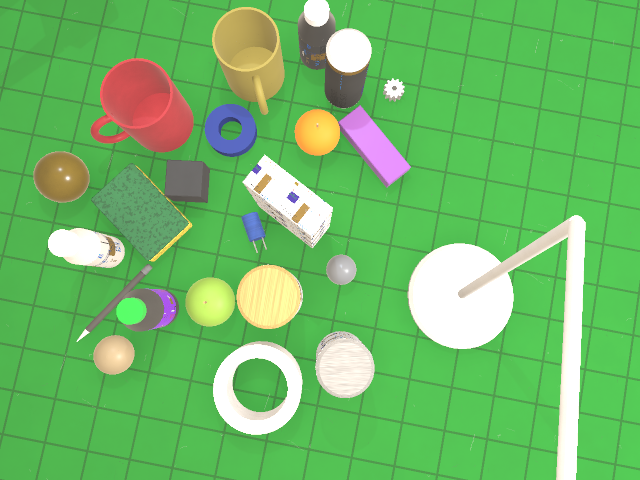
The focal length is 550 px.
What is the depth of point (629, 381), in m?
0.734
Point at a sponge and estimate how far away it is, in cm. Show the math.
Position in the image: (141, 212)
Edges: (112, 180), (171, 245)
Apparent size = √((171 - 112)² + (245 - 180)²) = 88 px
Physical size ≈ 11.7 cm
Distance from the camera = focal length × physical size / apparent size = 550 × 11.7 / 88 = 73.1 cm
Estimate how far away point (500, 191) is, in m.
0.757
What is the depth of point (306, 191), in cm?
58.1
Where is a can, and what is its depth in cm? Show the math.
Position in the image: (344, 365)
Edges: (316, 364), (373, 364)
Apparent size = 373 - 316 = 57 px
Physical size ≈ 6.4 cm
Distance from the camera = focal length × physical size / apparent size = 550 × 6.4 / 57 = 61.8 cm
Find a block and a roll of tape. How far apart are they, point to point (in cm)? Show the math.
Block: at (373, 146), depth ≈ 73.7 cm
Roll of tape: at (227, 116), depth ≈ 74.6 cm
Gap across the image ≈ 20.1 cm
Depth gap = 74.6 - 73.7 = 0.9 cm
Straight-line distance = √(gap across the image² + depth gap²) = √(20.1² + 0.9²) = 20.1 cm
